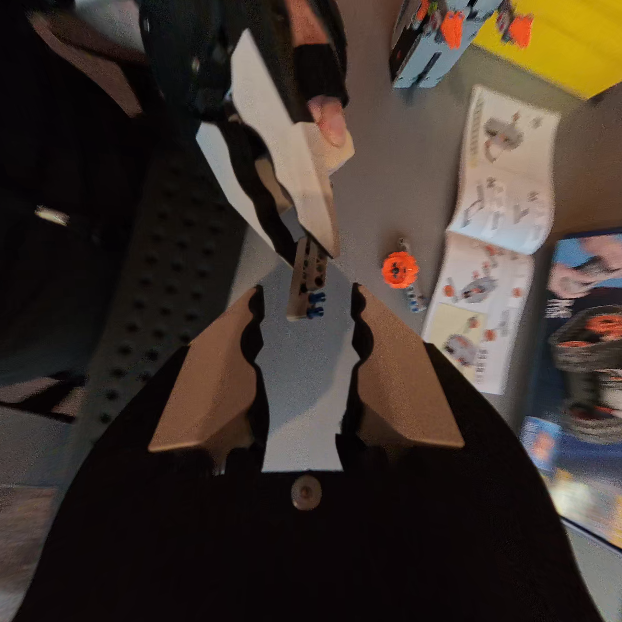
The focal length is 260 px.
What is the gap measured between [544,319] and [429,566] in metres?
0.387

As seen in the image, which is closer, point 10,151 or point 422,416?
point 422,416

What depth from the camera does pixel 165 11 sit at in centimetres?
12.4

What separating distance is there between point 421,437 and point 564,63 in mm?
495

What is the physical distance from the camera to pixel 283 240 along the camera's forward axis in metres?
0.159

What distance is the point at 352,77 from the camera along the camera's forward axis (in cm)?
29.2

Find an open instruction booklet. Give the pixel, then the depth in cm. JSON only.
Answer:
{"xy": [498, 235], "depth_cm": 31.9}

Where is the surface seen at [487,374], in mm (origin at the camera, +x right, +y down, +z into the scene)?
(225, 81, 333)

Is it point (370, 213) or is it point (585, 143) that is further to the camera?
point (585, 143)

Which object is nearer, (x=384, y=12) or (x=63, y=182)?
(x=63, y=182)

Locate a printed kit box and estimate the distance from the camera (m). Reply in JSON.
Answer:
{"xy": [589, 336], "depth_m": 0.286}

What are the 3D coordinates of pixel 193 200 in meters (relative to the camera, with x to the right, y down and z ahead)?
(-0.111, -0.104, 0.245)

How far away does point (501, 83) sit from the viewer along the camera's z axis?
325 mm

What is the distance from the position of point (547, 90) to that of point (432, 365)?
0.475 metres

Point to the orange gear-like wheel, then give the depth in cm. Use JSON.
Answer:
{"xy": [400, 269], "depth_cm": 28.4}

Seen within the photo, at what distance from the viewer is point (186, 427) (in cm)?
6.6

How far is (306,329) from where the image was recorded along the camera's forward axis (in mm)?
289

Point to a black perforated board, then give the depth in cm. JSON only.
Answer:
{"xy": [161, 269], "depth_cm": 24.1}

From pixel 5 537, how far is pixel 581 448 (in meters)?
1.492

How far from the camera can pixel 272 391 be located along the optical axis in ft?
0.928

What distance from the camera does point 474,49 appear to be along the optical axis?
1.041ft

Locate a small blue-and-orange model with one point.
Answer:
[431,43]
